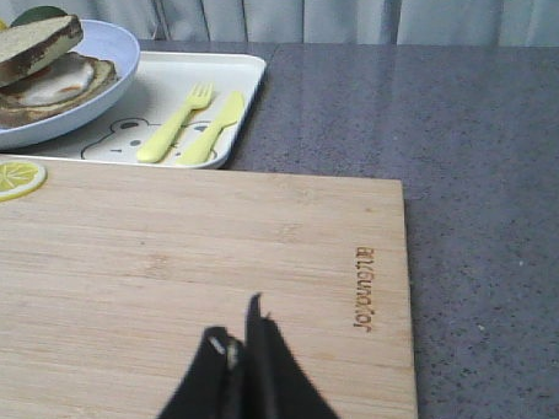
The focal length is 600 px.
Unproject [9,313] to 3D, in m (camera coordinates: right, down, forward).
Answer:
(-0.143, 0.056, 0.313)

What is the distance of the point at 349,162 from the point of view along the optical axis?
48.9cm

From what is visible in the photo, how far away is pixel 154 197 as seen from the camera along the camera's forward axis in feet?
1.351

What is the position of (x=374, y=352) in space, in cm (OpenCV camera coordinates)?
(4.5, 6.8, 29.5)

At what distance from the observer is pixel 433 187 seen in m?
0.458

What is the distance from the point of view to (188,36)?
76.6 cm

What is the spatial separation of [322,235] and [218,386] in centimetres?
28.9

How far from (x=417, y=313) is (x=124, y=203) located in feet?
0.658

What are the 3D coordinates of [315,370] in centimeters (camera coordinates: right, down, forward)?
(1.6, 7.5, 28.5)

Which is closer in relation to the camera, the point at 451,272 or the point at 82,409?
the point at 82,409

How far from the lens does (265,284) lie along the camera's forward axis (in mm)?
334

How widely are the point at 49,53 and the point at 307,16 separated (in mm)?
339

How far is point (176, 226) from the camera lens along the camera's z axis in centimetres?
38.2

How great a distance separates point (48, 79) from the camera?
0.517 meters

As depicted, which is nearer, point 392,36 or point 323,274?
point 323,274

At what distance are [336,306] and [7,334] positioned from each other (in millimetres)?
169

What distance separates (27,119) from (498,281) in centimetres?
36.7

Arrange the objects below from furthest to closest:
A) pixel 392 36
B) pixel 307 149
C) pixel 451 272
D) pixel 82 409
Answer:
pixel 392 36
pixel 307 149
pixel 451 272
pixel 82 409

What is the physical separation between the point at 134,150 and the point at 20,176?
0.102 m

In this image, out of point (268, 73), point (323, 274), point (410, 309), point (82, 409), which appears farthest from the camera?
point (268, 73)

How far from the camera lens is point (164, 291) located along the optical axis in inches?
12.94

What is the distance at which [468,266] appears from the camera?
378mm

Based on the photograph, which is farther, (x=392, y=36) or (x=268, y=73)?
(x=392, y=36)
